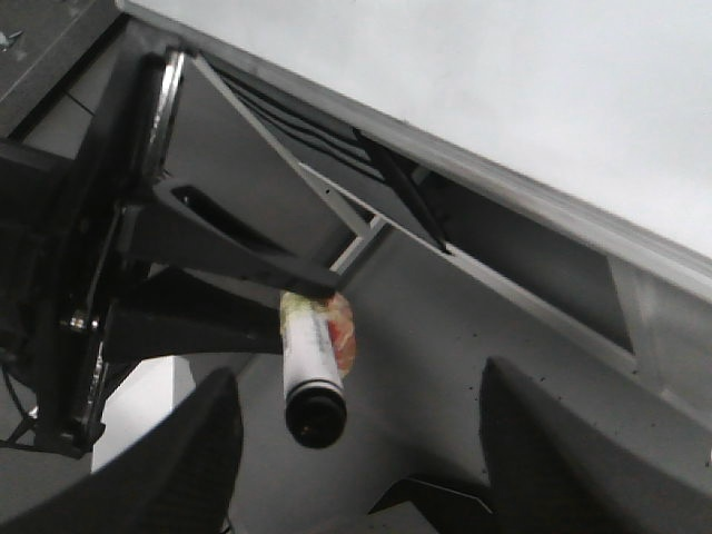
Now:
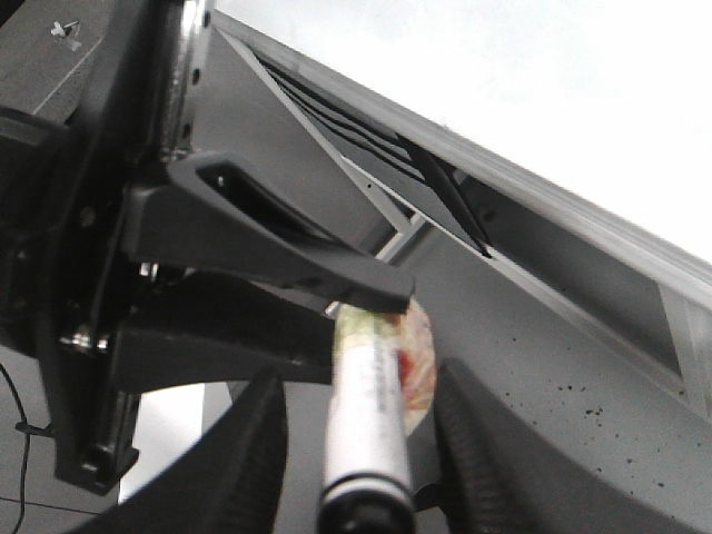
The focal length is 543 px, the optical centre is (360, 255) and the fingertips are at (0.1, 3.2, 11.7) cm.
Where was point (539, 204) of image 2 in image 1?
[497, 189]
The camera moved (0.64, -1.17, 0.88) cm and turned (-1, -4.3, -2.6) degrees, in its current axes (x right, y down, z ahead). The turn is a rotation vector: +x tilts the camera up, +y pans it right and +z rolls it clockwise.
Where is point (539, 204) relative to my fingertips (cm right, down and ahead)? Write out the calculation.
Match in image 1: (497, 189)
Lens distortion: small
Without the rotation = (497, 189) rotated by (1, 4.3, 2.6) degrees = (545, 185)
Shift in y = 185 - 204 = -19 px
Pixels from centre = 185 - 255 = -70 px
Depth = (focal length · move down - pixels from centre · move ahead) / shift = (543 · (-1.17) - (-70) · 0.88) / (-19) = (-635.31 - (-61.6)) / (-19) = -573.71 / (-19) = 30.2 cm
Right of the camera = (x - centre x) · depth / focal length = (539 - 360) · 30.2 / 543 = 10.0 cm
Down from the camera = (y - centre y) · depth / focal length = (204 - 255) · 30.2 / 543 = -2.8 cm
Offset = (right, down, depth) - fingertips = (10.0, -2.8, 30.2) - (0.1, 3.2, 11.7) = (9.9, -6.0, 18.5) cm
Would the fingertips close on that exact spot? no
